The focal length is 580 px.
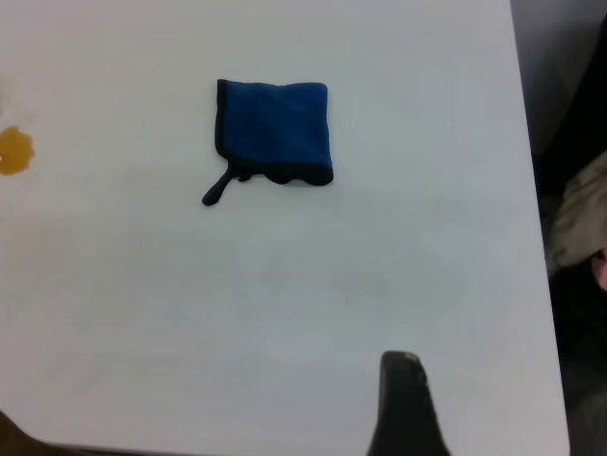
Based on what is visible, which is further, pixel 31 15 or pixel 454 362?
pixel 31 15

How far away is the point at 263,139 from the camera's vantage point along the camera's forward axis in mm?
569

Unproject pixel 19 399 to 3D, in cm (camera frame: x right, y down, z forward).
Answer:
(-22.3, 13.5, 46.0)

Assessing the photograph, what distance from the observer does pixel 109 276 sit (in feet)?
1.666

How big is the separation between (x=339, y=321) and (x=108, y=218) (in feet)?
0.749

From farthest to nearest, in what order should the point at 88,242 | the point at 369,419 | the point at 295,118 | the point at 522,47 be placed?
1. the point at 522,47
2. the point at 295,118
3. the point at 88,242
4. the point at 369,419

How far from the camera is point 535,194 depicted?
0.566 metres

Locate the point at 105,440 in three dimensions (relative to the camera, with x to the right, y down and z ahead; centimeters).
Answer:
(-15.2, 16.3, 45.0)

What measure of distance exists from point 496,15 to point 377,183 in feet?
0.882

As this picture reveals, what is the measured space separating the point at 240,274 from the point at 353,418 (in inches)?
6.05

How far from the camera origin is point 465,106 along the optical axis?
2.004 feet

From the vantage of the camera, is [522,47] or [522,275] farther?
[522,47]

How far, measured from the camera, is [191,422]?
45.8cm

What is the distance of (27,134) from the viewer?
56.9cm

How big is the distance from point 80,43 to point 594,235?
0.659 metres

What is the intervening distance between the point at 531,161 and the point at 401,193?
0.137 metres

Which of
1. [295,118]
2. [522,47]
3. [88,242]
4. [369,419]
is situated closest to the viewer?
[369,419]

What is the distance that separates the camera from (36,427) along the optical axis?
45.2cm

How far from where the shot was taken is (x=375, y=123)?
1.950 feet

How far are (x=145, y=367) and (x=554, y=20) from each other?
751 mm

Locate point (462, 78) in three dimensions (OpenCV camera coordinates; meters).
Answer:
(0.168, -0.159, 0.628)

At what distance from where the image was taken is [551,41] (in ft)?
2.932

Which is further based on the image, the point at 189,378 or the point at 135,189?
the point at 135,189
